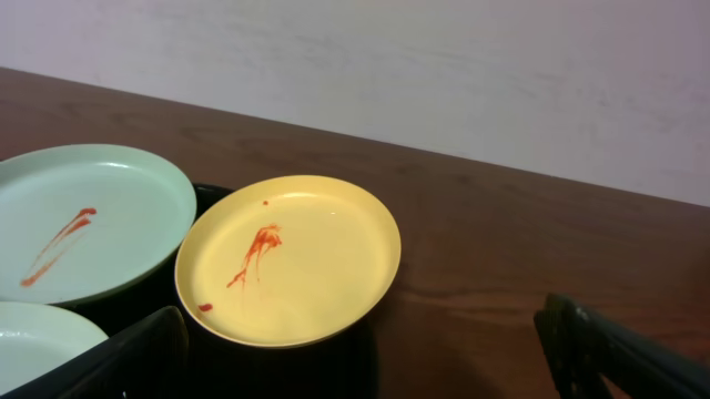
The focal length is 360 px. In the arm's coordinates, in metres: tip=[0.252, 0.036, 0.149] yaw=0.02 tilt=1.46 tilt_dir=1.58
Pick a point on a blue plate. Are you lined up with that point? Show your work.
Blue plate: pixel (90, 216)
Going straight down, the gripper lands: below the image
Gap right in the image ~ -0.219 m
Gap up in the image ~ 0.198 m
Image right, in the arm's axes = (cos(yaw), sin(yaw)) = (cos(0.02), sin(0.02)) = (1.000, 0.020)
Image up, in the arm's axes = (-sin(yaw), cos(yaw)) = (-0.020, 1.000)
Move = gap right * image right + gap up * image up = -0.219 * (1.000, 0.020) + 0.198 * (-0.020, 1.000) = (-0.223, 0.194) m
New position = tip + move = (0.252, 0.036) + (-0.223, 0.194) = (0.029, 0.230) m
Distance to move = sqrt((-0.223)**2 + 0.194**2) = 0.296 m
Lined up (within 0.02 m)? 0.296 >= 0.02, so no
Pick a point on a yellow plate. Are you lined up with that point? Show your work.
Yellow plate: pixel (295, 261)
Going straight down, the gripper lands: below the image
Gap right in the image ~ -0.032 m
Gap up in the image ~ 0.178 m
Image right, in the arm's axes = (cos(yaw), sin(yaw)) = (cos(0.02), sin(0.02)) = (1.000, 0.020)
Image up, in the arm's axes = (-sin(yaw), cos(yaw)) = (-0.020, 1.000)
Move = gap right * image right + gap up * image up = -0.032 * (1.000, 0.020) + 0.178 * (-0.020, 1.000) = (-0.036, 0.177) m
New position = tip + move = (0.252, 0.036) + (-0.036, 0.177) = (0.216, 0.213) m
Distance to move = sqrt((-0.036)**2 + 0.177**2) = 0.181 m
Lined up (within 0.02 m)? 0.181 >= 0.02, so no
